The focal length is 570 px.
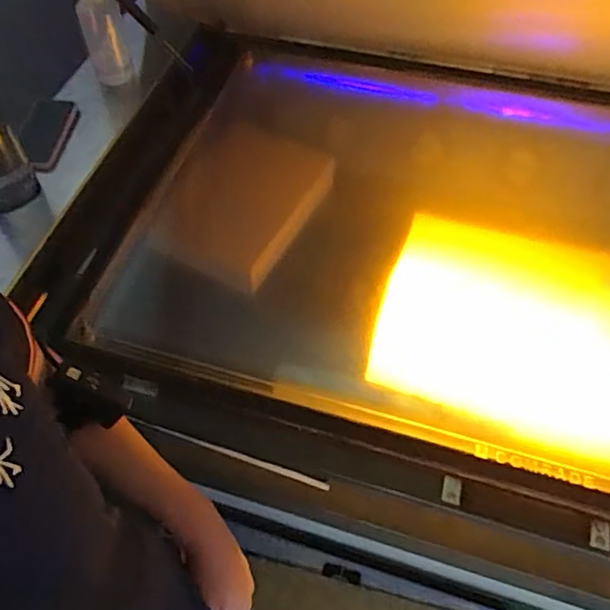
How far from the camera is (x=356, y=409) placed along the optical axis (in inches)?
29.71

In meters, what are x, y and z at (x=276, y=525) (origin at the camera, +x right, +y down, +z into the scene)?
(-0.074, 0.572, 1.486)

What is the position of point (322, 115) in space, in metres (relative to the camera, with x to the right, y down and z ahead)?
(0.037, -0.415, 1.263)

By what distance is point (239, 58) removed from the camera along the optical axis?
1.204 m

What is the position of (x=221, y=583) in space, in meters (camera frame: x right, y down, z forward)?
(-0.085, 0.281, 0.575)

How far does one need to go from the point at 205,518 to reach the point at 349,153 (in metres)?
0.910

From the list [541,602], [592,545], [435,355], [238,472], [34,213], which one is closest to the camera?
[592,545]

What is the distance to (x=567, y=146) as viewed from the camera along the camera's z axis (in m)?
1.193

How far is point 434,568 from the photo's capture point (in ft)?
4.639

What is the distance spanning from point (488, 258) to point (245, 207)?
51.9 centimetres

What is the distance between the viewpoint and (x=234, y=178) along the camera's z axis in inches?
49.64

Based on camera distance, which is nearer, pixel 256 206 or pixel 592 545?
pixel 592 545

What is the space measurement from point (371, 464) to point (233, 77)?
0.887 metres

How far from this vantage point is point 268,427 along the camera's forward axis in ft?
2.464

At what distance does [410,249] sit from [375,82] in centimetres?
35.9

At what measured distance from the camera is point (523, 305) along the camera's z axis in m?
1.178

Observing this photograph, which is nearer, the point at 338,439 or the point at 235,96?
the point at 338,439

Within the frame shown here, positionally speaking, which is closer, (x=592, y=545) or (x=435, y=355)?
(x=592, y=545)

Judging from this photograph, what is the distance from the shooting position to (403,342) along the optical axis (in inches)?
48.06

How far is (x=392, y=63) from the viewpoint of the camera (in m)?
1.183

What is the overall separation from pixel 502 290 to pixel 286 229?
18.02 inches

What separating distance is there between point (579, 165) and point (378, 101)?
16.79 inches

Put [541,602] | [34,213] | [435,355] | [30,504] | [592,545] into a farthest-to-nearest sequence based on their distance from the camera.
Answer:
[541,602], [435,355], [34,213], [592,545], [30,504]
